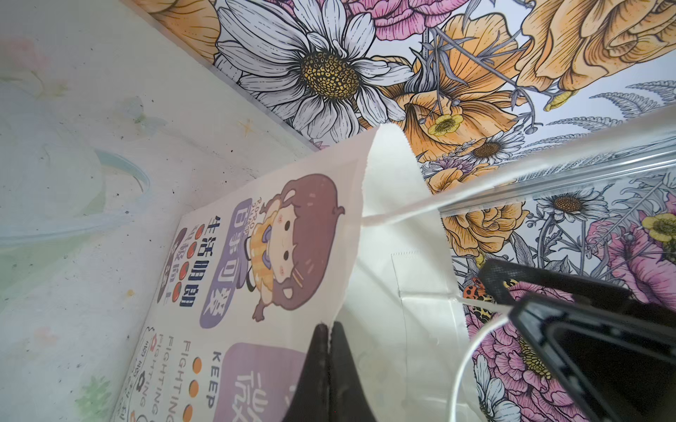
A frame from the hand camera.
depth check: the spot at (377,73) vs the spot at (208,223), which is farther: The spot at (377,73).
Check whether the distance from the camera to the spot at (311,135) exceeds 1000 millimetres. Nope.
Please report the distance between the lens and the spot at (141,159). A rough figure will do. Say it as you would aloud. Two hundred seventy-six millimetres.
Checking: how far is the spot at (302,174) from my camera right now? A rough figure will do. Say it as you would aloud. One hundred fifty-eight millimetres.
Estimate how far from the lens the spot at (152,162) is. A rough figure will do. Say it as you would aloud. Two hundred eighty-four millimetres.
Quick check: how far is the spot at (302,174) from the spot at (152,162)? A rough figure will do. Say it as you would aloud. Two hundred thirty-four millimetres.
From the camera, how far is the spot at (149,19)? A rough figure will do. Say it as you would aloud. Three hundred twenty millimetres.
